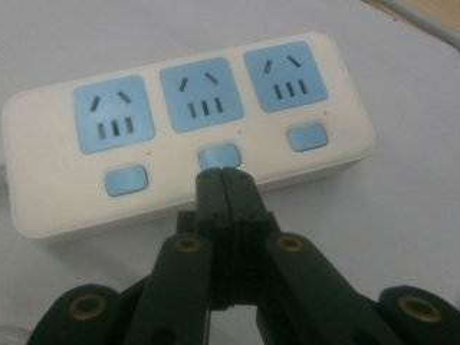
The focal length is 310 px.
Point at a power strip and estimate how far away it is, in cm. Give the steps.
Position in the image: (252, 107)
Opposite edges: (9, 172), (358, 98)
Apparent span = √((358 − 9)² + (172 − 98)²) = 357 px
Real span ≈ 16.2 cm
Depth = focal length × real span ÷ apparent span = 310 × 16.2 ÷ 357 = 14.1 cm
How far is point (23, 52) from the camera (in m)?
0.18
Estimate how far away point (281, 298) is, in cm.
6.1
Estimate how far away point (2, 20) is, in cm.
18.7
